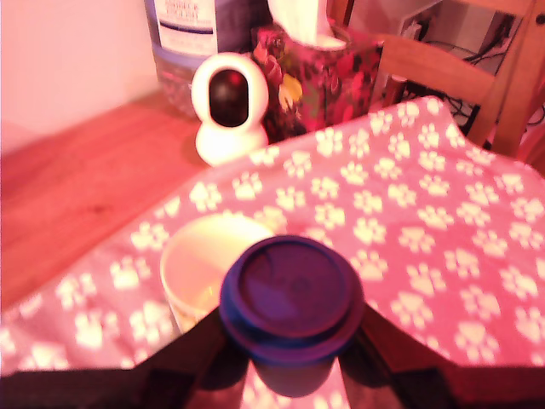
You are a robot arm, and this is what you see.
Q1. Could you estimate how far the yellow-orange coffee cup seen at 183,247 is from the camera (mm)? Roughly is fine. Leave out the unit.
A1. 272

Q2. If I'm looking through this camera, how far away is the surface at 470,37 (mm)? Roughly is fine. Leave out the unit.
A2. 1561

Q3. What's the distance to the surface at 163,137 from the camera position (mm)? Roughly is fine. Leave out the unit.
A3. 481

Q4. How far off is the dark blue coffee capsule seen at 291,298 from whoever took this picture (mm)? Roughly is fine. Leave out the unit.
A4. 84

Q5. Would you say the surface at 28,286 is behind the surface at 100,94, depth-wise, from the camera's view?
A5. nope

